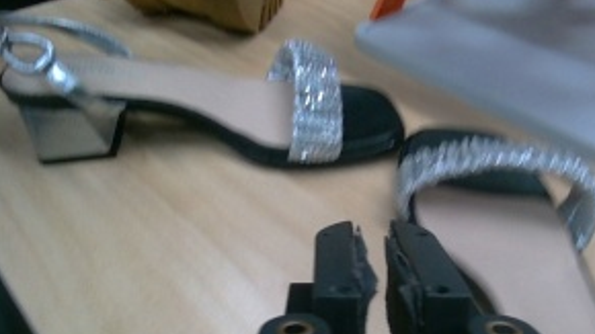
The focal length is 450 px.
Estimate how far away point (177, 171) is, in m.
0.28
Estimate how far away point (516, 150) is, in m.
0.22
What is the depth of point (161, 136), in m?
0.30
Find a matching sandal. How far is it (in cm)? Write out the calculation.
Pixel: (296, 119)
Edge pixels: (1, 85), (401, 123)
Span in the image = √((401 − 1)² + (123 − 85)²) = 402 px
Real span ≈ 23.5 cm
Distance from the camera = focal length × real span ÷ span in the image = 450 × 23.5 ÷ 402 = 26.3 cm
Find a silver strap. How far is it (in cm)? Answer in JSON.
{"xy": [302, 66], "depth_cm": 27.5}
